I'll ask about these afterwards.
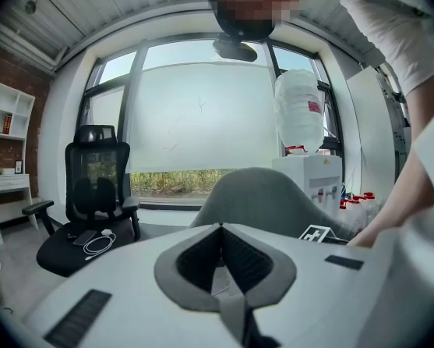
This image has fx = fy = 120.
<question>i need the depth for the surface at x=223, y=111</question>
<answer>approximately 105.8 centimeters</answer>
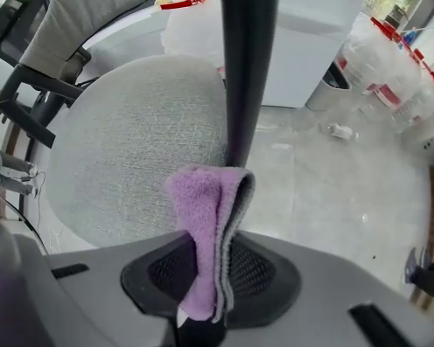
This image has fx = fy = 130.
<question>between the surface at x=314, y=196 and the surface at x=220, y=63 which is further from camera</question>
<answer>the surface at x=314, y=196</answer>
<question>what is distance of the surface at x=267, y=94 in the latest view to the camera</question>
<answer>approximately 50.8 centimeters</answer>
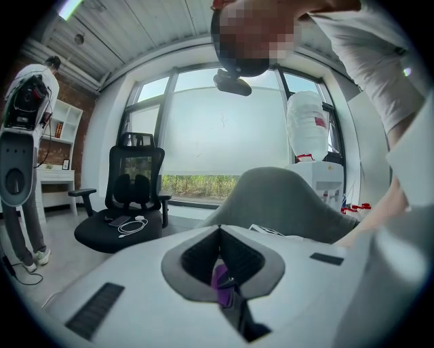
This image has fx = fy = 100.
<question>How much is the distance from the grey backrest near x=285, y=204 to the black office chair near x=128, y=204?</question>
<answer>approximately 108.1 centimeters</answer>
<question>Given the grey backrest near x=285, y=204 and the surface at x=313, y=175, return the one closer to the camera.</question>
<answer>the grey backrest near x=285, y=204</answer>
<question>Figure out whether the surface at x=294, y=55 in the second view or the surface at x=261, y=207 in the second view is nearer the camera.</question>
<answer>the surface at x=294, y=55 in the second view</answer>
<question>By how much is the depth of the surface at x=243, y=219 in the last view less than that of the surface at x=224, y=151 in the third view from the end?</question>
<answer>76.7 centimeters</answer>
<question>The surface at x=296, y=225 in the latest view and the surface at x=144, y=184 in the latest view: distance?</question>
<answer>approximately 102.0 centimeters</answer>
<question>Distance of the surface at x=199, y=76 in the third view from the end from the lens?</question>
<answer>approximately 102.0 centimeters</answer>
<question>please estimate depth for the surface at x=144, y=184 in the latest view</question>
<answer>approximately 75.6 centimeters</answer>
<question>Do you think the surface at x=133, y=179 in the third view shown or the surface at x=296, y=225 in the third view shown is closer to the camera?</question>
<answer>the surface at x=296, y=225 in the third view shown</answer>
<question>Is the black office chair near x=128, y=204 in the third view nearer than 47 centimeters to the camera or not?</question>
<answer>no</answer>
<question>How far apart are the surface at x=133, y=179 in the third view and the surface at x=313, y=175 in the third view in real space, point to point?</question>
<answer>approximately 123.4 centimeters</answer>
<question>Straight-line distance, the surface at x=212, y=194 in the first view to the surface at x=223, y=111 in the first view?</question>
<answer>approximately 98.7 centimeters</answer>
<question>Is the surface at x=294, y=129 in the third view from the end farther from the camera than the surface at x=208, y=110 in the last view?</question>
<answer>no</answer>
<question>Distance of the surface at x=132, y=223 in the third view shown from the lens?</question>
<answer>approximately 47.8 centimeters</answer>
